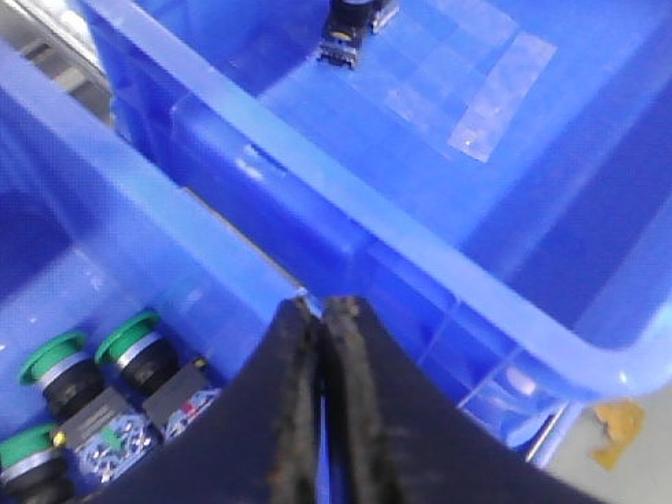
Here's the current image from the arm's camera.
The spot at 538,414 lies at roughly 29.4 cm from the camera.
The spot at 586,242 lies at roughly 43.5 cm from the camera.
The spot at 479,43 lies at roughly 48.7 cm from the camera.
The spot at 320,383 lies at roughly 10.6 cm from the camera.
